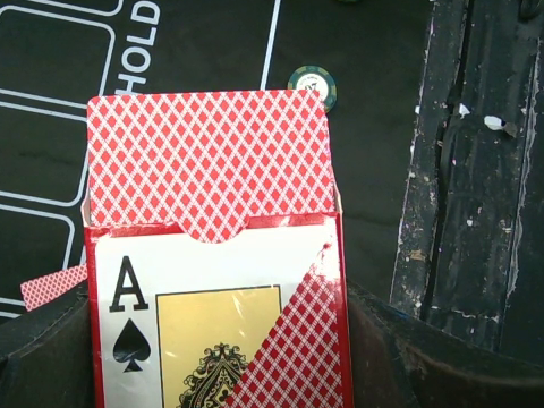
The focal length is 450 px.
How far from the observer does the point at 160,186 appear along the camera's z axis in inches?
4.29

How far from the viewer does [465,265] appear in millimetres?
387

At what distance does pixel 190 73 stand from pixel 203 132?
0.872 feet

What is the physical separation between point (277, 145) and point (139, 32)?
29.1 cm

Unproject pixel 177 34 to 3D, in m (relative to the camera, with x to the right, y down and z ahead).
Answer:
(-0.078, -0.138, 0.362)

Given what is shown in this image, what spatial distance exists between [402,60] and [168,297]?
0.354 m

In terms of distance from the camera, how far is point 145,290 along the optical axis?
10.3 centimetres

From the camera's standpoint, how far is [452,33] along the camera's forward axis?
412mm

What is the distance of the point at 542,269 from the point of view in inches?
15.58

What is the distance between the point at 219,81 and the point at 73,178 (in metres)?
0.140

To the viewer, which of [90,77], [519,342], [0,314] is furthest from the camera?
[519,342]

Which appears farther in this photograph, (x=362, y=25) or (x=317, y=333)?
(x=362, y=25)

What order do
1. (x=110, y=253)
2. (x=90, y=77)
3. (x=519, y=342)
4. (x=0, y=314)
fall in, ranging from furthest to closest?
1. (x=519, y=342)
2. (x=90, y=77)
3. (x=0, y=314)
4. (x=110, y=253)

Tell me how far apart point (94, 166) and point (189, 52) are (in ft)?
0.916

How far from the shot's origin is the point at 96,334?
0.326ft

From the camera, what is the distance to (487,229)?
15.51 inches

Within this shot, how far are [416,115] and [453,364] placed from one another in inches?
13.83

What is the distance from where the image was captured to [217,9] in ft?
1.217

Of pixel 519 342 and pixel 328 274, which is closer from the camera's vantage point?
pixel 328 274

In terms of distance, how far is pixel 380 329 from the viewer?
0.093m

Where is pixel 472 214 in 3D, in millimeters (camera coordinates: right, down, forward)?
(169, 10, 394)

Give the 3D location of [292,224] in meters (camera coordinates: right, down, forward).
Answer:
(0.005, 0.005, 0.113)
